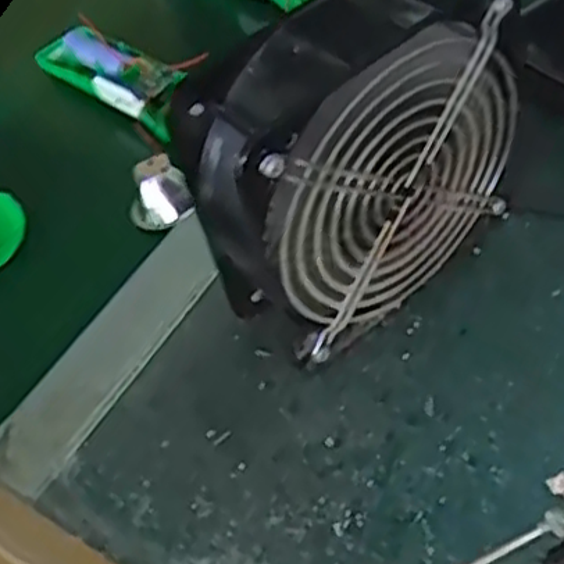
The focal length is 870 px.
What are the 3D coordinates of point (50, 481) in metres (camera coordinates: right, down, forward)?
(-0.101, 0.087, 0.390)

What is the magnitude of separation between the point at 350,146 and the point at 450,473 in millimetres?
146

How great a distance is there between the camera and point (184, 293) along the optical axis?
17.02 inches

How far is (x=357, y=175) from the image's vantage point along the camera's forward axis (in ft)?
1.076

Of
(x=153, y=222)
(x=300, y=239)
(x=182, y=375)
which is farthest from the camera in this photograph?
(x=153, y=222)

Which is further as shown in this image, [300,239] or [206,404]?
[206,404]

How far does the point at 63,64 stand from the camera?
523mm

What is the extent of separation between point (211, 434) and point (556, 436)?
0.486 feet

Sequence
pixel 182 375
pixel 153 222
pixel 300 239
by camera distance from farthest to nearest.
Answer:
pixel 153 222 → pixel 182 375 → pixel 300 239

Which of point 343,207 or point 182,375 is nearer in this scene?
point 343,207

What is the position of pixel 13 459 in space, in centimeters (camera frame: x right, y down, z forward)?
(-11.9, 7.8, 39.6)

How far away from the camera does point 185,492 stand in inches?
14.89

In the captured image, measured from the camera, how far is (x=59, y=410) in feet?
1.338

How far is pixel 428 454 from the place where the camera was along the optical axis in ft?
1.216

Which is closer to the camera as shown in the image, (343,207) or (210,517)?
(343,207)

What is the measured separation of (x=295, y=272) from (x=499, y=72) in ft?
0.373

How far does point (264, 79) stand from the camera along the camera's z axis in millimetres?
315

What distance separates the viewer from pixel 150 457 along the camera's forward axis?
0.391 metres

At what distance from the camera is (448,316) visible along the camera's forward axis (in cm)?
40.6

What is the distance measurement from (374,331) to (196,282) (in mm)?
92

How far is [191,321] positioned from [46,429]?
0.268 ft

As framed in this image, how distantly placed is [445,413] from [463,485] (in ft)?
0.104

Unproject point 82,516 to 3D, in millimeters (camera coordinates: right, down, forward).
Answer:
(-84, 99, 377)
